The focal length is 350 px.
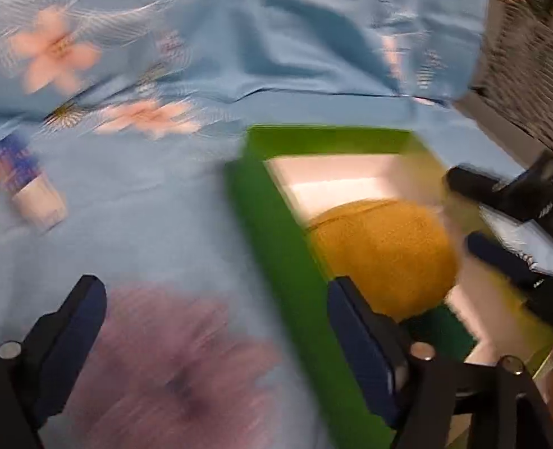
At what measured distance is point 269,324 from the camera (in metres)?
0.23

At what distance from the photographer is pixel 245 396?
0.565 feet

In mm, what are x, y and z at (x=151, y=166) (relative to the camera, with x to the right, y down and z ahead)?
(-111, -51, 290)

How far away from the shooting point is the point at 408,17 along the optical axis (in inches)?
20.84

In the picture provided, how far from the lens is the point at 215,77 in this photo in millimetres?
438

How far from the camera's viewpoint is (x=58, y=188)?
0.25 m

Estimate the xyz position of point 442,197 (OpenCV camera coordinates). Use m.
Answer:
(0.174, -0.024, 0.331)

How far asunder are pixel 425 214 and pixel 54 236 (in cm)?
28.6

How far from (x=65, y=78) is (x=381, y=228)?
0.33m

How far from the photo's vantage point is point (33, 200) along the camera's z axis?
7.89 inches

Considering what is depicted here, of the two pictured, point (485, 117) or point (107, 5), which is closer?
point (107, 5)

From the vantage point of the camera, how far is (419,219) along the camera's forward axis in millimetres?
247

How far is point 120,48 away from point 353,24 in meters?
0.34

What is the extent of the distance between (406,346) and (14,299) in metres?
0.23

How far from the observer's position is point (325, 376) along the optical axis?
19.8 centimetres

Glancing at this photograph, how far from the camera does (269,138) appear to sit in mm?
277

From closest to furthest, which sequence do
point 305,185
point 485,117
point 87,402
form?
point 87,402, point 305,185, point 485,117

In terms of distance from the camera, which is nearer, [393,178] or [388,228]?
[388,228]

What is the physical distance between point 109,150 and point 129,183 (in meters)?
0.05

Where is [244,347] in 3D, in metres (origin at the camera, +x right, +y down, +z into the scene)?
(-0.017, 0.071, 0.191)

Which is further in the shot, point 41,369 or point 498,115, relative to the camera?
point 498,115

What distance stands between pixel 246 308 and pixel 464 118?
2.260ft

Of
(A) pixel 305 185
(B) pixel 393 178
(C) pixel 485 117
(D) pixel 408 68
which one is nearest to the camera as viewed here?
(A) pixel 305 185
